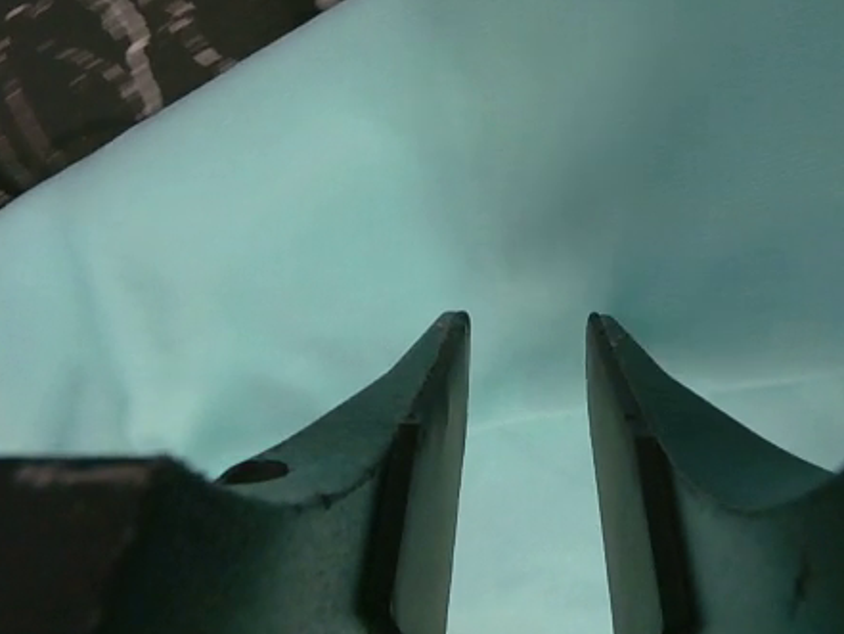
Left or right of the gripper: the teal fabric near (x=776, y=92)? right
Tell me how much farther the gripper must advance to line up with the teal fabric. No need to be exact. ~0.02 m
